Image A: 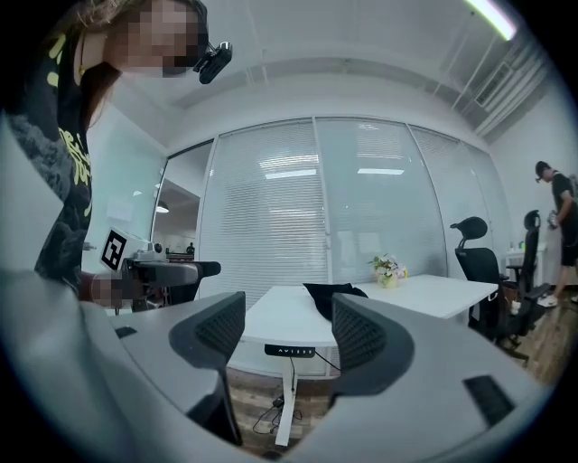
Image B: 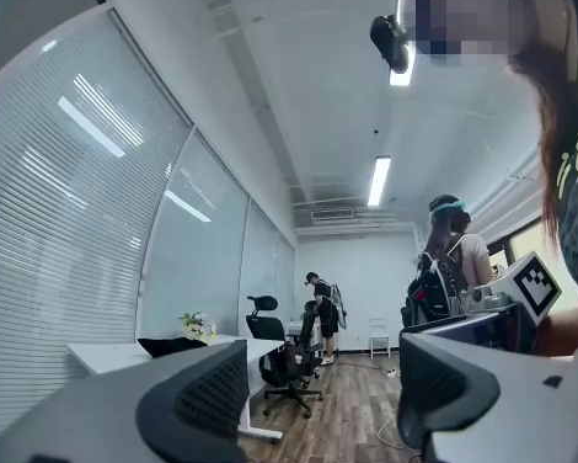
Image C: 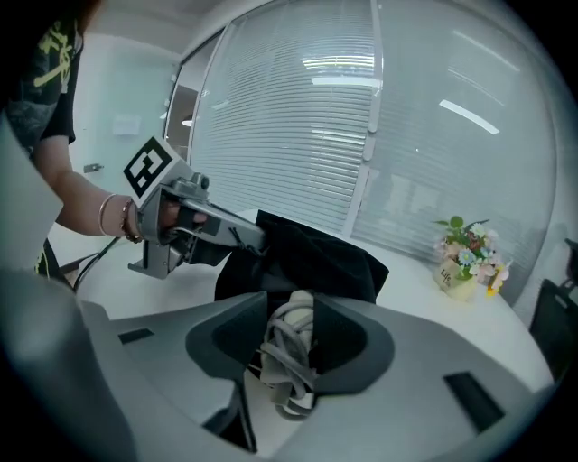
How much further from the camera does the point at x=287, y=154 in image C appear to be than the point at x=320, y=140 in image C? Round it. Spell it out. Seven centimetres.
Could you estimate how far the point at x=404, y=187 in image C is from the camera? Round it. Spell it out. Thirty-six centimetres.
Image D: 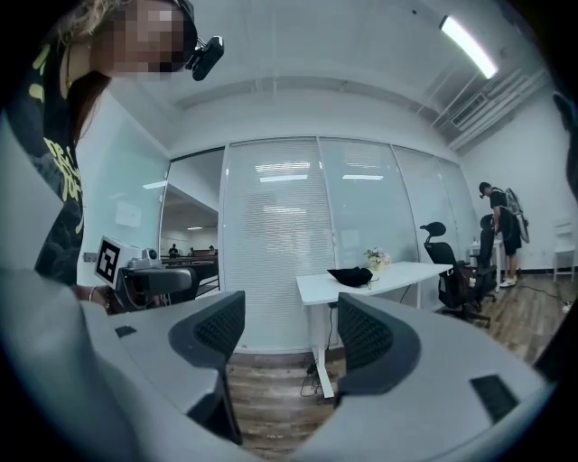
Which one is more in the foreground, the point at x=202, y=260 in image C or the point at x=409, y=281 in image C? The point at x=202, y=260 in image C.
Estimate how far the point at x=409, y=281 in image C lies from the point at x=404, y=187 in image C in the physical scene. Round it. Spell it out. Twenty-nine centimetres.
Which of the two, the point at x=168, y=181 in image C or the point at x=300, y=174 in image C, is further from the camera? The point at x=300, y=174 in image C.
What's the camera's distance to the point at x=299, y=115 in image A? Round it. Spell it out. One hundred twenty-one centimetres.
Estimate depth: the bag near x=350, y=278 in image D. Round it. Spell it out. Eighty centimetres.
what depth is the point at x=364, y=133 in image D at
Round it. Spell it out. One hundred fifty-two centimetres.
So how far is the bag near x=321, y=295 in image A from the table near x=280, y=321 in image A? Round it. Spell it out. Twenty-two centimetres.
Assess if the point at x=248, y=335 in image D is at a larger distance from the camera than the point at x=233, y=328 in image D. Yes.
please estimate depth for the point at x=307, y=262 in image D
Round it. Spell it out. One hundred twenty-five centimetres.
